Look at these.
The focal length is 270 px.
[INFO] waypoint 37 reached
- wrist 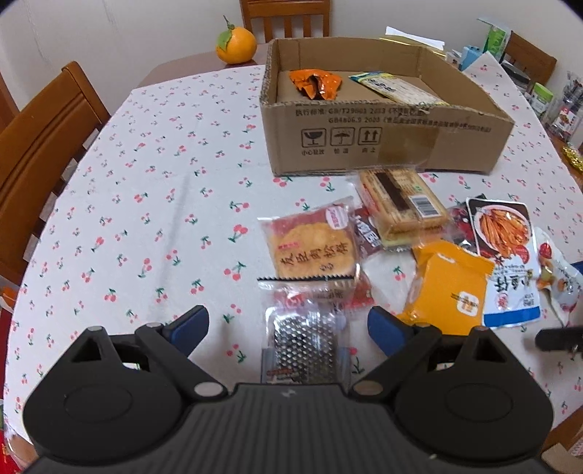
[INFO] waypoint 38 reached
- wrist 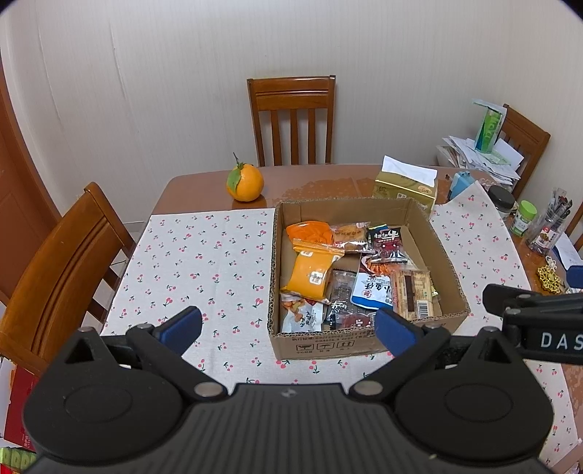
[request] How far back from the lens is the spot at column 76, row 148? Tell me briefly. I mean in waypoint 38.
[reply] About 120.6 cm.
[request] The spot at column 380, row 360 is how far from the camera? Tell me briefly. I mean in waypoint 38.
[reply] Depth: 32.6 cm.
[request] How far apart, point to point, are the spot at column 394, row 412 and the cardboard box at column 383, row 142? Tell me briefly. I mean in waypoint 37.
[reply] Straight line: 21.7 cm.
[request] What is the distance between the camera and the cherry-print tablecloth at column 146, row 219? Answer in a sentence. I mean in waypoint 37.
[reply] The camera is 23.5 cm from the cherry-print tablecloth at column 146, row 219.
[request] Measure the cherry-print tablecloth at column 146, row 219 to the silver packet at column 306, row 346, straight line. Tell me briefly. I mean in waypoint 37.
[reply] Straight line: 19.0 cm.
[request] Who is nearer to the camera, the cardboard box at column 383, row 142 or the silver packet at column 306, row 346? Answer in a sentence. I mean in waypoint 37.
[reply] I'd say the silver packet.
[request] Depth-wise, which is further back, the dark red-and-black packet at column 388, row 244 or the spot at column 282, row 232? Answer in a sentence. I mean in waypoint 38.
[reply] The spot at column 282, row 232 is the more distant one.
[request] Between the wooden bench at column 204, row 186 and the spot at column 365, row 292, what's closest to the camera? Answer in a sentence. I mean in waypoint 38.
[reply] The closer one is the spot at column 365, row 292.
